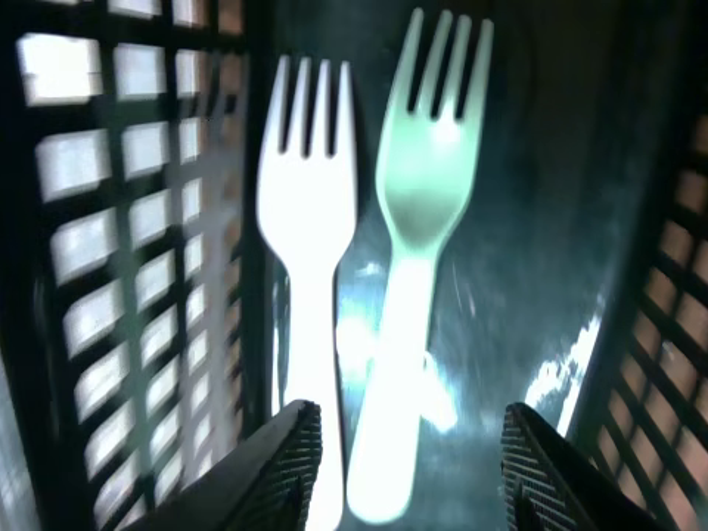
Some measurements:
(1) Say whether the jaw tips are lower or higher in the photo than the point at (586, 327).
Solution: The jaw tips are lower in the photo.
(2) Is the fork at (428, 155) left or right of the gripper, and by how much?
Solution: For the fork at (428, 155): 0.005 meters right.
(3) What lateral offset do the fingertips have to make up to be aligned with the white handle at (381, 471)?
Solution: Roughly 0.009 meters left.
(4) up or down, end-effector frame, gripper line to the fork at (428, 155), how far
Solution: Move 0.045 meters up.
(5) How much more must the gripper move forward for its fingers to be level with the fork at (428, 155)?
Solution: Something like 0.051 meters.
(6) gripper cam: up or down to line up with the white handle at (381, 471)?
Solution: The gripper should go down.
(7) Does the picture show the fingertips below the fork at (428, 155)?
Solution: Yes.
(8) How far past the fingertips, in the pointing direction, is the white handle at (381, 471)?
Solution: Approx. 0.046 meters.
